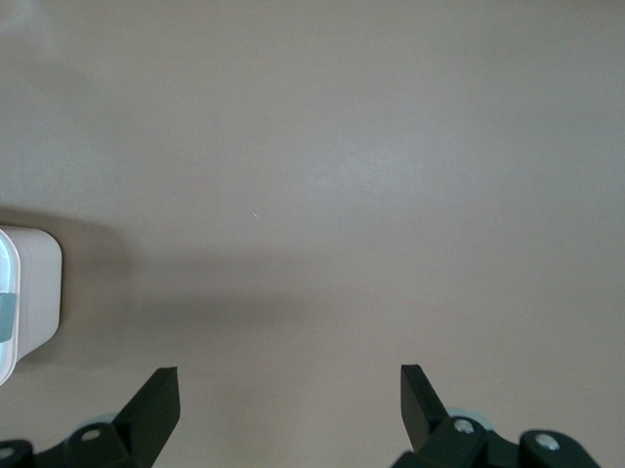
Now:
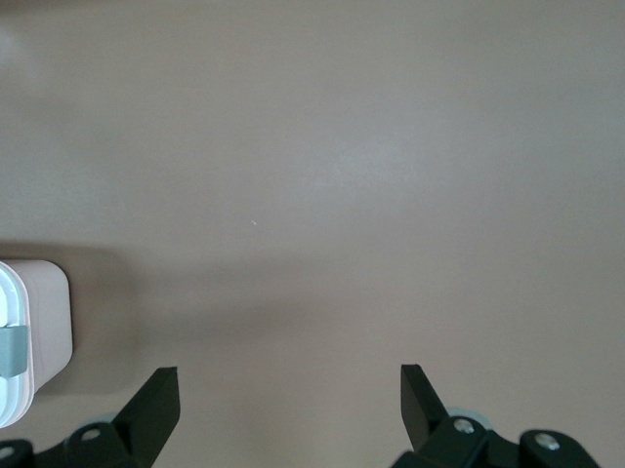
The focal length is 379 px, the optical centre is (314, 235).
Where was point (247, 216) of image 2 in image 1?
[249, 208]
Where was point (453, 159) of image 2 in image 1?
[461, 173]
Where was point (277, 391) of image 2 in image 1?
[260, 385]
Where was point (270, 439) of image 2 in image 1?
[247, 432]
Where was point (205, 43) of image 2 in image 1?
[225, 29]
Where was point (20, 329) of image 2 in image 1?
[9, 296]
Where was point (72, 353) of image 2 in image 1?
[58, 325]
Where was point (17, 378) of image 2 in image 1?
[1, 345]
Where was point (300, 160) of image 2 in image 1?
[308, 157]
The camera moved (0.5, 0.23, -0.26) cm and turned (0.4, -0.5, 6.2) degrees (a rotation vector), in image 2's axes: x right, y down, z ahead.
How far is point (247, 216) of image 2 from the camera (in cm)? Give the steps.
Match in image 1: (249, 208)
Lens distortion: small
With the camera's turn undone = (249, 208) rotated by (-0.4, 0.5, -6.2) degrees = (250, 218)
Parallax in x = 250 - 247 = 3 px, too small to triangulate
Depth by eye ≈ 63.3 cm
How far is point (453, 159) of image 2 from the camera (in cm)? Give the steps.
Match in image 1: (461, 173)
Lens distortion: small
With the camera's turn undone = (461, 173) rotated by (-0.4, 0.5, -6.2) degrees = (457, 160)
Parallax in x = 457 - 453 = 4 px, too small to triangulate
Depth by eye ≈ 62.7 cm
